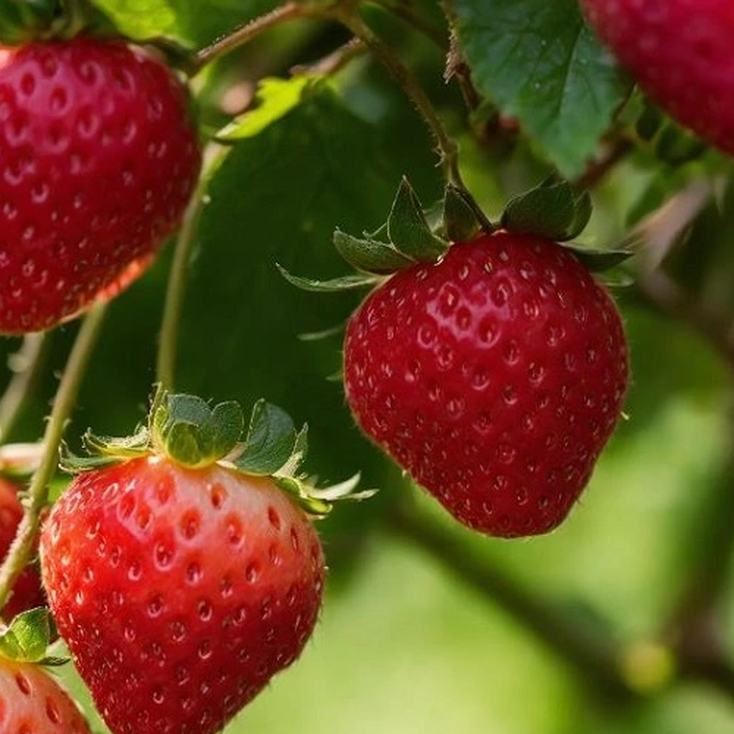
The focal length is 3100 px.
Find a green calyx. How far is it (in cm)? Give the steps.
Location: (458, 228)
Edge pixels: (279, 269), (589, 213)
Size in the image = √((589 − 279)² + (269 − 213)²) = 315 px
True size ≈ 3.5 cm
Depth = focal length × true size ÷ size in the image = 3100 × 3.5 ÷ 315 = 34.4 cm
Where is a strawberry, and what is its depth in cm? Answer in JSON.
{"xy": [185, 568], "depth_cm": 34.1}
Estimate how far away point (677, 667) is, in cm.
55.9
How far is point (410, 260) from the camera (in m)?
0.34
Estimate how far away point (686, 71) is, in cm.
30.6
